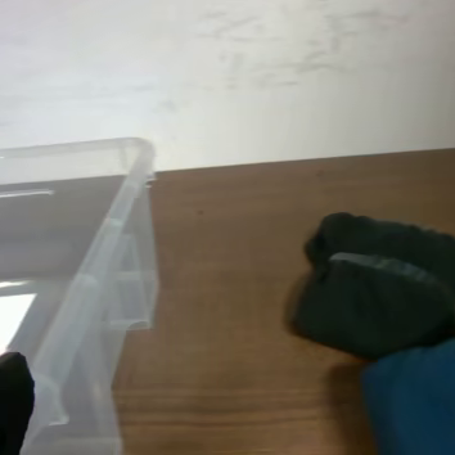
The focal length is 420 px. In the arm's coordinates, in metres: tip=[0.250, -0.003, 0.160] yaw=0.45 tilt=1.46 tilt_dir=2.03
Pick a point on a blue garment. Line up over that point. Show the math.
Blue garment: pixel (415, 379)
Spot straight below the gripper: below the image
Offset right in the image ≈ 0.090 m
Offset up in the image ≈ 0.084 m
Image right, in the arm's axes = (cos(yaw), sin(yaw)) = (cos(0.45), sin(0.45)) = (0.900, 0.435)
Image up, in the arm's axes = (-sin(yaw), cos(yaw)) = (-0.435, 0.900)
Move = offset right × image right + offset up × image up = 0.090 × (0.900, 0.435) + 0.084 × (-0.435, 0.900) = (0.044, 0.115) m
New position = tip + move = (0.250, -0.003) + (0.044, 0.115) = (0.294, 0.112) m
Distance to move = √(0.044² + 0.115²) = 0.123 m
Already lined up (within 0.02 m)? 0.123 ≥ 0.02, so no
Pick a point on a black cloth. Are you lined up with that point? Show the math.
Black cloth: pixel (392, 273)
Spot straight below the gripper: below the image
Offset right in the image ≈ 0.113 m
Offset up in the image ≈ 0.193 m
Image right, in the arm's axes = (cos(yaw), sin(yaw)) = (cos(0.45), sin(0.45)) = (0.900, 0.435)
Image up, in the arm's axes = (-sin(yaw), cos(yaw)) = (-0.435, 0.900)
Move = offset right × image right + offset up × image up = 0.113 × (0.900, 0.435) + 0.193 × (-0.435, 0.900) = (0.018, 0.223) m
New position = tip + move = (0.250, -0.003) + (0.018, 0.223) = (0.268, 0.220) m
Distance to move = √(0.018² + 0.223²) = 0.224 m
Lined up (within 0.02 m)? 0.224 ≥ 0.02, so no
